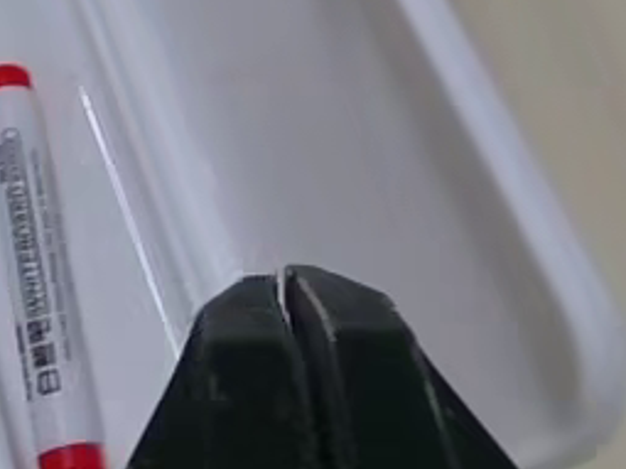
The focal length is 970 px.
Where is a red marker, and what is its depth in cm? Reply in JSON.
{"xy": [65, 418], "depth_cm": 20.5}
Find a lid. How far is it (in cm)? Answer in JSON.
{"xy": [310, 104], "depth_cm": 18.1}
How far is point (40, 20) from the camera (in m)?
0.263
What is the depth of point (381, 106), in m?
0.158
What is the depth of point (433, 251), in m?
0.154
